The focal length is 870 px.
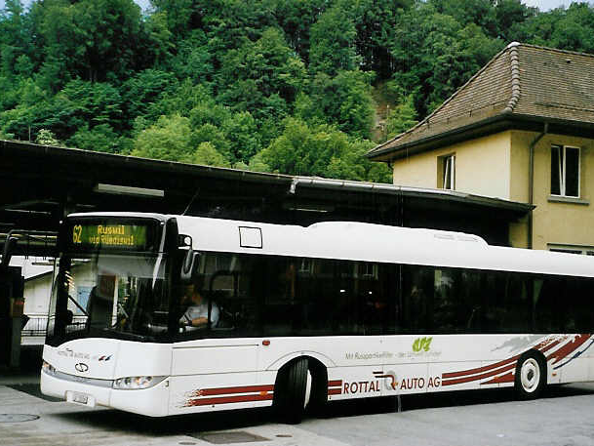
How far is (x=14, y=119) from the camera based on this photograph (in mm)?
9168

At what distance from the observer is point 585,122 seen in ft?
64.4

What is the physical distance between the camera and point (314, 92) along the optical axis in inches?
382

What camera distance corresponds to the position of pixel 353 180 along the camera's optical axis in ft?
57.2

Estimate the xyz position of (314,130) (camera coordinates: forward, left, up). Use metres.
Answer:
(11.32, -0.23, 1.20)

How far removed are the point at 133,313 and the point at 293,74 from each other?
10.5 feet

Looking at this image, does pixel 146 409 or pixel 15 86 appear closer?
pixel 15 86

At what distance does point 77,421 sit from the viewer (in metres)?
10.6

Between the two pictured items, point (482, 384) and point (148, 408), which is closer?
point (148, 408)

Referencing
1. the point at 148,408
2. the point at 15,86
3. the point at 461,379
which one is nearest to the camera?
the point at 15,86

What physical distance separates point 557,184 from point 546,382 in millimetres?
7627

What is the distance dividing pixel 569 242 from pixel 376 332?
9966mm

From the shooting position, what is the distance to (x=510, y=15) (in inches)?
331

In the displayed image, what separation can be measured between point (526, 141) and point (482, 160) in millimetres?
1177

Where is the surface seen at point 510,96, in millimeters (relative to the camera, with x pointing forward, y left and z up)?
(20155, -4987, 2963)

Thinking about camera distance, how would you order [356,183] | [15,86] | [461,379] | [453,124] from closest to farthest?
[15,86] → [461,379] → [356,183] → [453,124]

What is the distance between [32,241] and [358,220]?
44.7 ft

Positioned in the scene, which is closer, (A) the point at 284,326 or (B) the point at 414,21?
(B) the point at 414,21

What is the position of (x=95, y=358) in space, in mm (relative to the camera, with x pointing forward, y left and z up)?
(9876, 2267, -1526)

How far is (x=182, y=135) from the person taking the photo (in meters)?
10.4

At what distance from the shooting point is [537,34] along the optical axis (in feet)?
28.6

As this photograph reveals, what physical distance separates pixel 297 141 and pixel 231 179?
3429mm

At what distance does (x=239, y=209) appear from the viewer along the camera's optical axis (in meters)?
18.4
